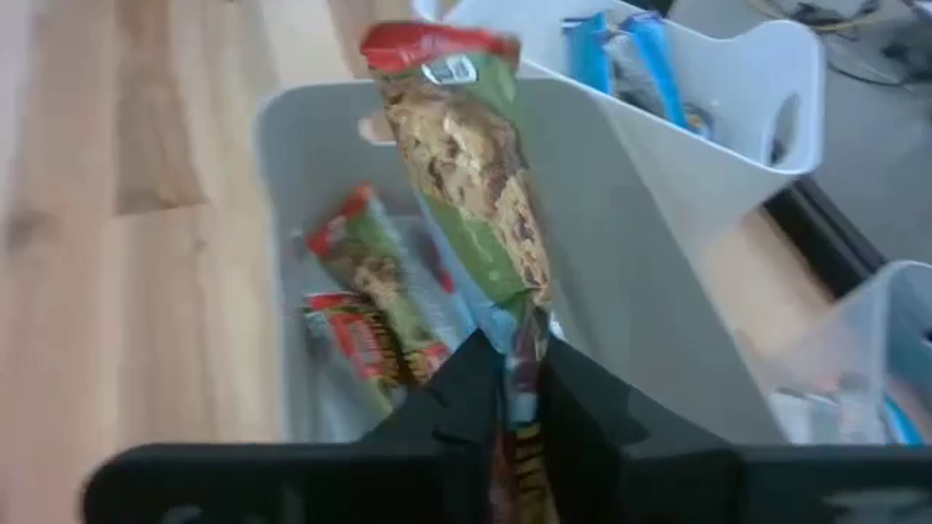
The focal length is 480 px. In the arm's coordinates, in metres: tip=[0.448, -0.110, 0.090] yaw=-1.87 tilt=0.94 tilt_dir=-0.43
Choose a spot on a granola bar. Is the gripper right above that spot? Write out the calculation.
Granola bar: at (466, 175)
Where the gripper would land: (514, 344)
Error right in the image ≈ -0.017 m
Error up in the image ≈ 0.021 m
Image right, in the arm's axes = (cos(yaw), sin(yaw)) = (cos(-1.87), sin(-1.87)) = (-0.295, -0.956)
Image up, in the arm's axes = (-sin(yaw), cos(yaw)) = (0.956, -0.295)
Move = error right × image right + error up × image up = -0.017 × (-0.295, -0.956) + 0.021 × (0.956, -0.295) = (0.025, 0.010) m
Target = tip + move = (0.448, -0.110) + (0.025, 0.010) = (0.473, -0.100) m
Distance to move = √(0.025² + 0.010²) = 0.027 m
Lined up (within 0.02 m)? 0.027 ≥ 0.02, so no
